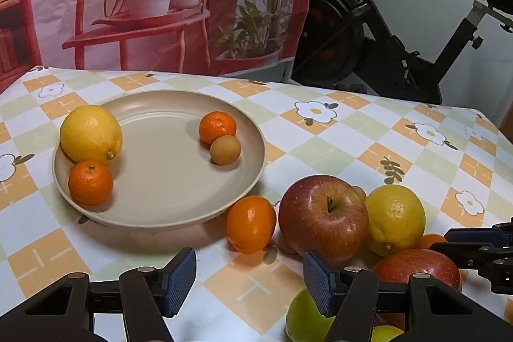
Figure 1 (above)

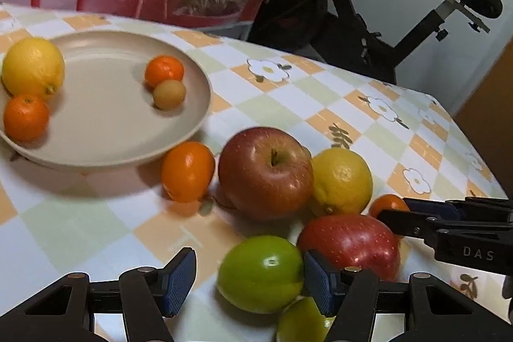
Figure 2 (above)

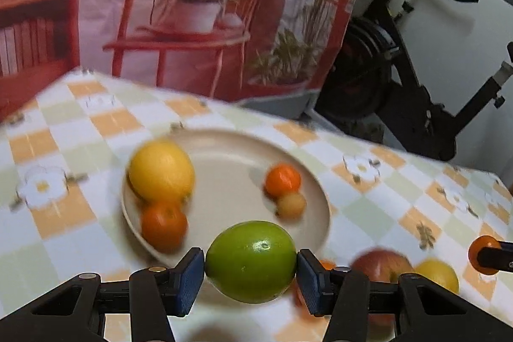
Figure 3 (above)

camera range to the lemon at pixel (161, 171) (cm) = 25.6
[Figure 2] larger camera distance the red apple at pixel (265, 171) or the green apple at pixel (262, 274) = red apple
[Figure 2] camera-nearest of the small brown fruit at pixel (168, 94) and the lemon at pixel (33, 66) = lemon
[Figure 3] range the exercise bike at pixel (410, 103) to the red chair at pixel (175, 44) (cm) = 96.0
